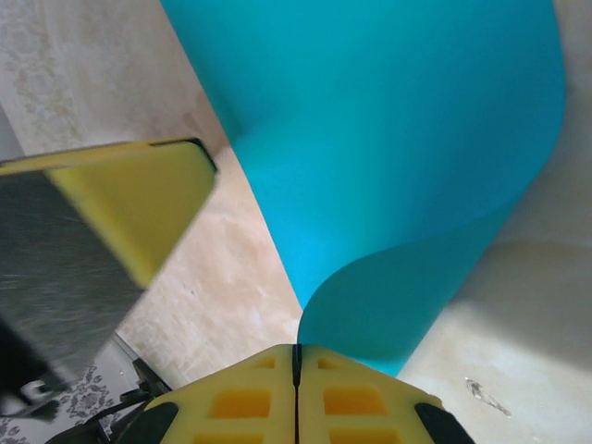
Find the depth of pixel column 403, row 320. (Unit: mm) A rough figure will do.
approx. 105 mm
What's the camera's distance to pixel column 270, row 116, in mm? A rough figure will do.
approx. 117 mm
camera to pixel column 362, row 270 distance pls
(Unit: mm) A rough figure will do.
approx. 111 mm
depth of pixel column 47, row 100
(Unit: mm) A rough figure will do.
approx. 310 mm
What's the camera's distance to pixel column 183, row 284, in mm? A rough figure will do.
approx. 242 mm
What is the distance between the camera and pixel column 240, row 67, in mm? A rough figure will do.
approx. 119 mm
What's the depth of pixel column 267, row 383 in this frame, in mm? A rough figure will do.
approx. 71 mm
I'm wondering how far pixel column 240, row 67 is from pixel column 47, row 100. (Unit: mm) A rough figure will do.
approx. 279 mm
